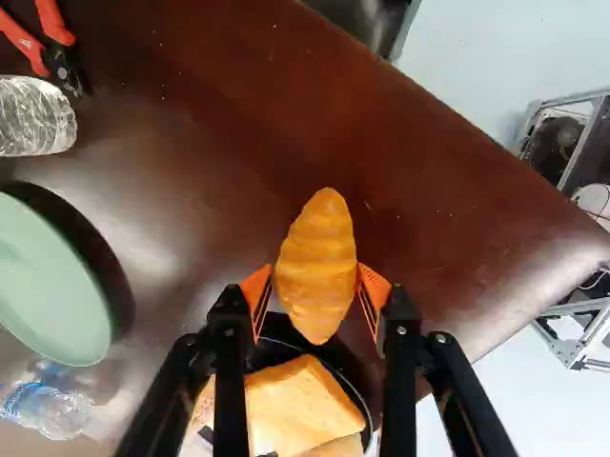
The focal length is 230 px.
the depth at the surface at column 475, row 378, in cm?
approx. 9.8 cm
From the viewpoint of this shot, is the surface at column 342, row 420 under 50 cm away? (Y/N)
Y
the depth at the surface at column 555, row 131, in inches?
approx. 25.9 in
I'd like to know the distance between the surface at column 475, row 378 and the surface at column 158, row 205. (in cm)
approx. 26.3 cm
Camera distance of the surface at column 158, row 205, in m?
approx. 0.214 m
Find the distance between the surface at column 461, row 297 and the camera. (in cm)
approx. 19.5 cm
